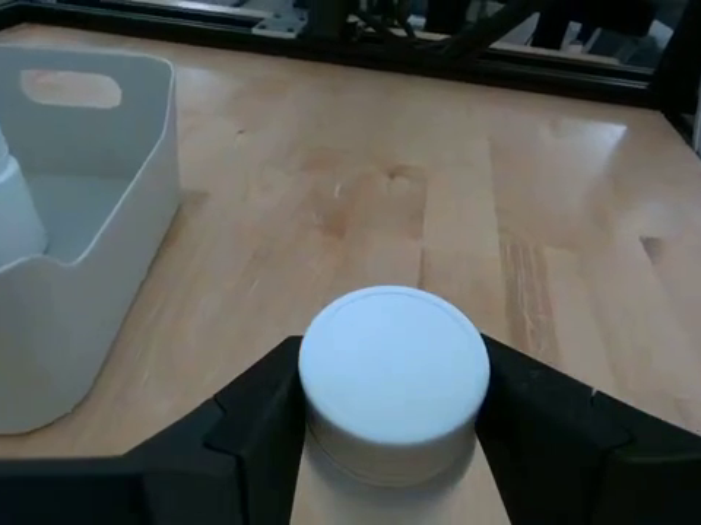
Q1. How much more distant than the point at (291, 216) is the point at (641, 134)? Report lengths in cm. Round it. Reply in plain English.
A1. Something like 14 cm.

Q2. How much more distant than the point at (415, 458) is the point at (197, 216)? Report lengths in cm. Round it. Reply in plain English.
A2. Something like 21 cm.

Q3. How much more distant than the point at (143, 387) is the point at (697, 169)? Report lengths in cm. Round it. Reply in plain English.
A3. Something like 19 cm.

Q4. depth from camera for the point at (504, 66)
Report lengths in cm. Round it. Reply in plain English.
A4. Roughly 49 cm from the viewpoint.

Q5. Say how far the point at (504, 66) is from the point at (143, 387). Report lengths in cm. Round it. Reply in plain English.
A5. Best guess: 46 cm.

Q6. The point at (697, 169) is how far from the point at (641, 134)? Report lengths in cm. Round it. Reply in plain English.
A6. 6 cm

